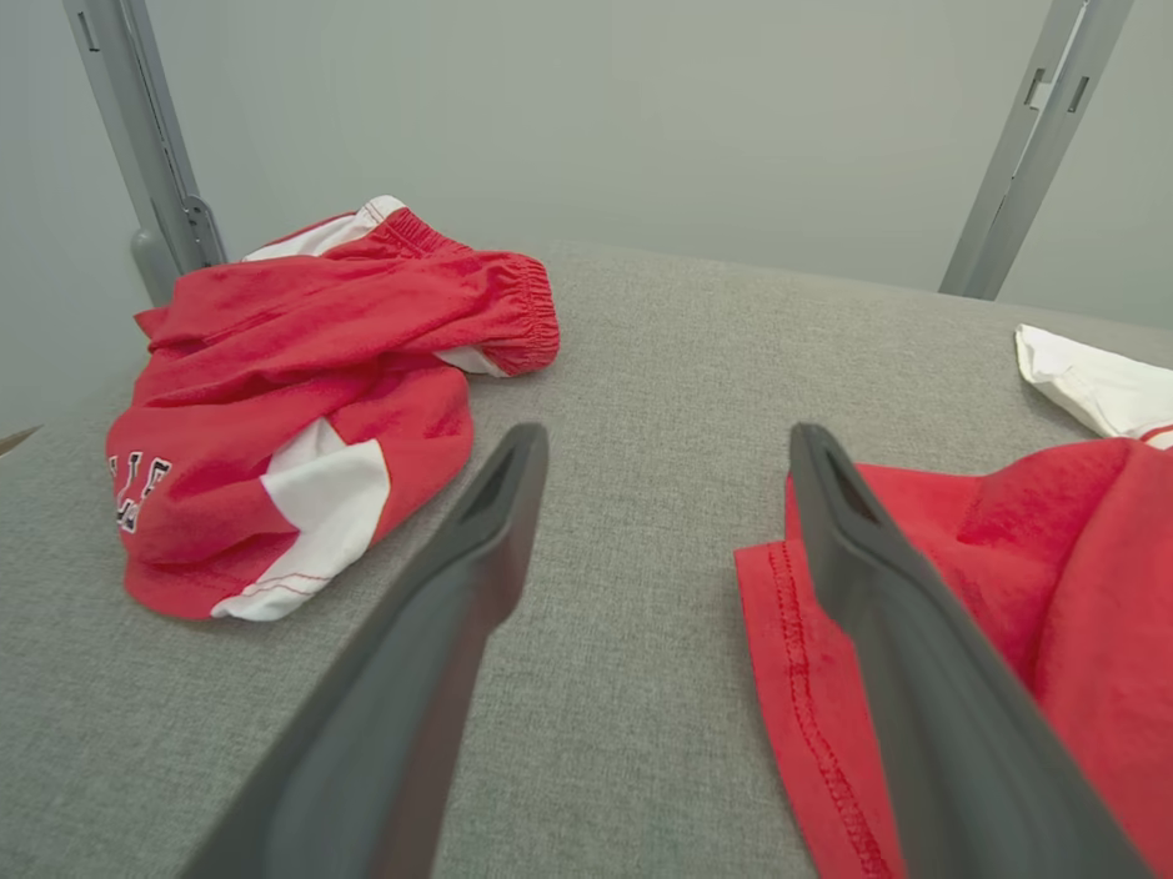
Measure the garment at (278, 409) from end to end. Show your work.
Actual span ≈ 17.7 cm
Edge pixels: (122, 541), (471, 249)
Span in pixels = √((471 − 122)² + (541 − 249)²) = 455 px
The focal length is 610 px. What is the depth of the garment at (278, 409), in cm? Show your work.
Distance from the camera = focal length × actual span ÷ span in pixels = 610 × 17.7 ÷ 455 = 23.7 cm
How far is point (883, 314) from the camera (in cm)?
39.8
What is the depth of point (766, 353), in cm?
33.4
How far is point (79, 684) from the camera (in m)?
0.173
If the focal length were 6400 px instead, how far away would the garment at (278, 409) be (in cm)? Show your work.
Distance from the camera = focal length × actual span ÷ span in pixels = 6400 × 17.7 ÷ 455 = 249.0 cm
